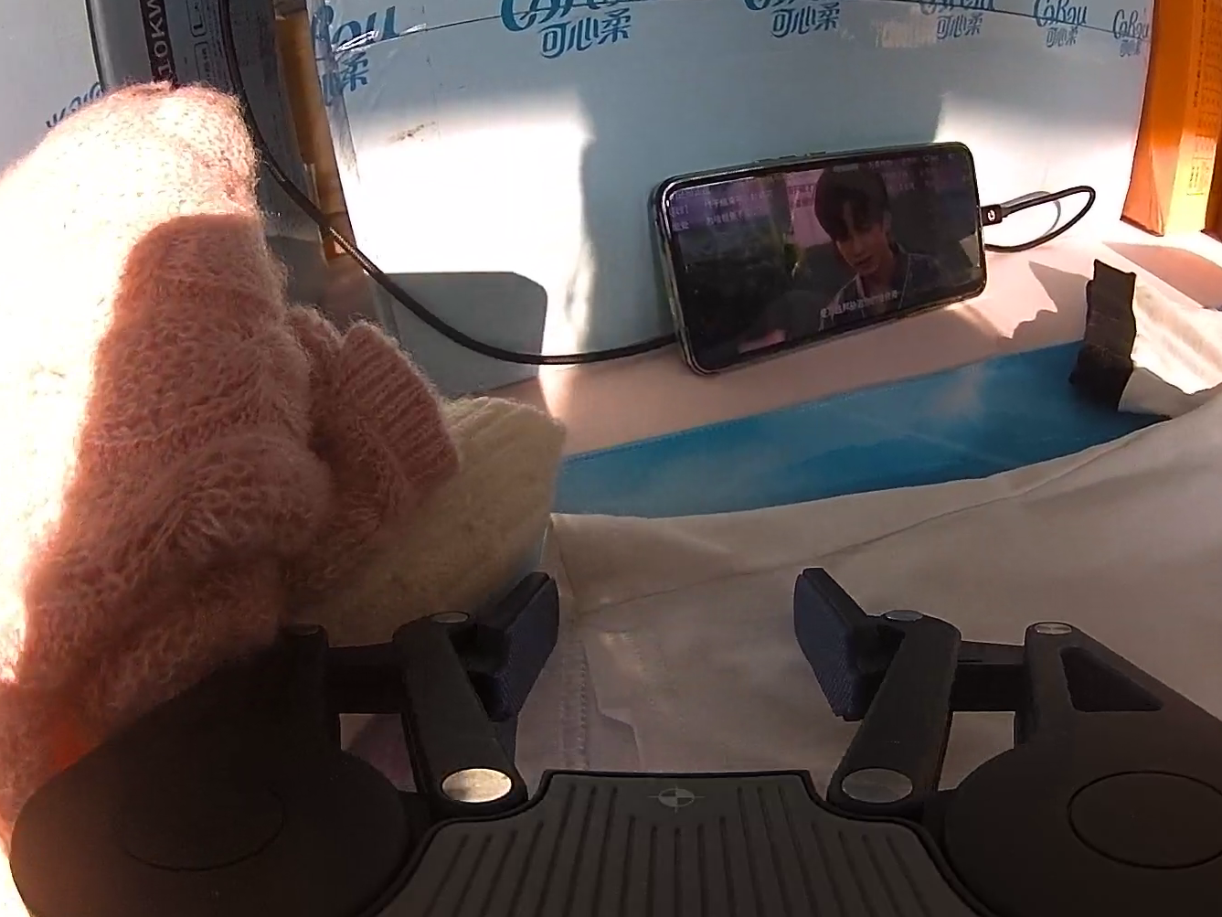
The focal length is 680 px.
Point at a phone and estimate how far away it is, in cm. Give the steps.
Pixel: (786, 254)
Edges: (808, 155), (837, 334)
Apparent size = sqrt((837 - 808)^2 + (334 - 155)^2) = 181 px
True size: about 7.5 cm
Distance = focal length * true size / apparent size = 680 * 7.5 / 181 = 28.2 cm
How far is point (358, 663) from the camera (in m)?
0.082
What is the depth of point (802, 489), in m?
0.209
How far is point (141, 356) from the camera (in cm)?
6.8
